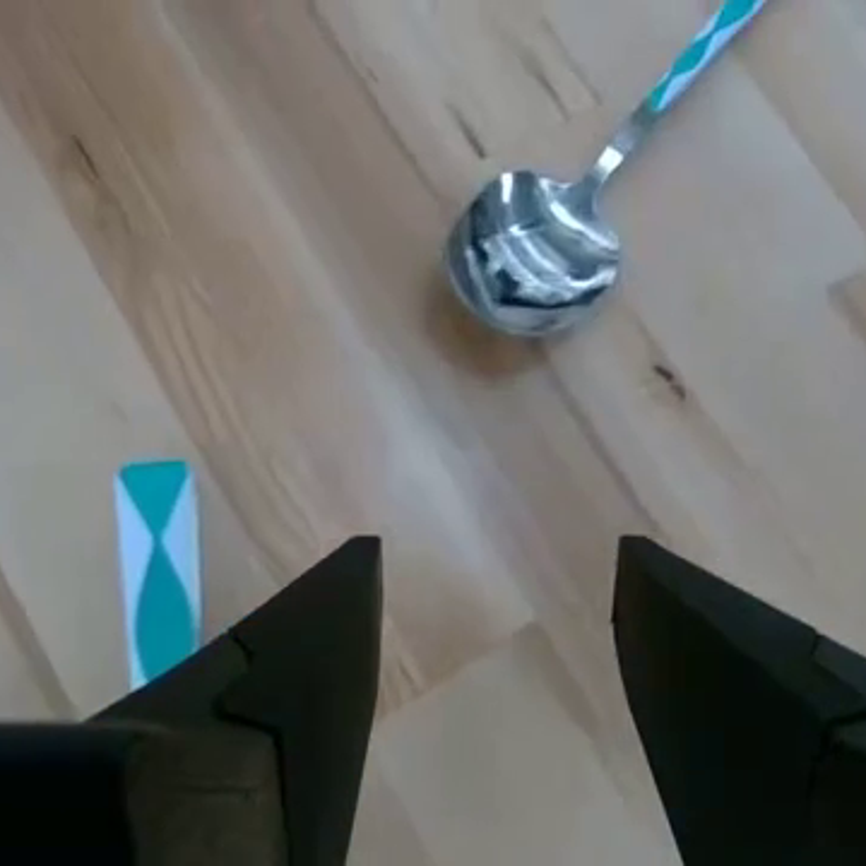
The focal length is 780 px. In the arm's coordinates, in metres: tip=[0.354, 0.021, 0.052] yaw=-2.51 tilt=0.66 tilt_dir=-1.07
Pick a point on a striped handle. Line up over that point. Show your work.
Striped handle: at (708, 51)
Going straight down, the gripper lands at: (452, 601)
Offset right in the picture ≈ 0.069 m
Offset up in the picture ≈ 0.145 m
Picture right, in the arm's axes = (cos(yaw), sin(yaw)) = (cos(-2.51), sin(-2.51)) = (-0.807, -0.590)
Picture up, in the arm's axes = (-sin(yaw), cos(yaw)) = (0.590, -0.807)
Move = offset right · picture right + offset up · picture up = 0.069 · (-0.807, -0.590) + 0.145 · (0.590, -0.807) = (0.030, -0.158) m
Goal = tip + move = (0.354, 0.021) + (0.030, -0.158) = (0.384, -0.137) m
Length of the move = √(0.030² + (-0.158)²) = 0.161 m
Lined up before moving (within 0.02 m)? 0.161 ≥ 0.02, so no
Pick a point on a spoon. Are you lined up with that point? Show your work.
Spoon: at (530, 253)
Going straight down, the gripper lands at: (452, 601)
Offset right in the picture ≈ 0.015 m
Offset up in the picture ≈ 0.072 m
Picture right, in the arm's axes = (cos(yaw), sin(yaw)) = (cos(-2.51), sin(-2.51)) = (-0.807, -0.590)
Picture up, in the arm's axes = (-sin(yaw), cos(yaw)) = (0.590, -0.807)
Move = offset right · picture right + offset up · picture up = 0.015 · (-0.807, -0.590) + 0.072 · (0.590, -0.807) = (0.030, -0.067) m
Goal = tip + move = (0.354, 0.021) + (0.030, -0.067) = (0.384, -0.046) m
Length of the move = √(0.030² + (-0.067)²) = 0.073 m
Lined up (within 0.02 m)? 0.073 ≥ 0.02, so no
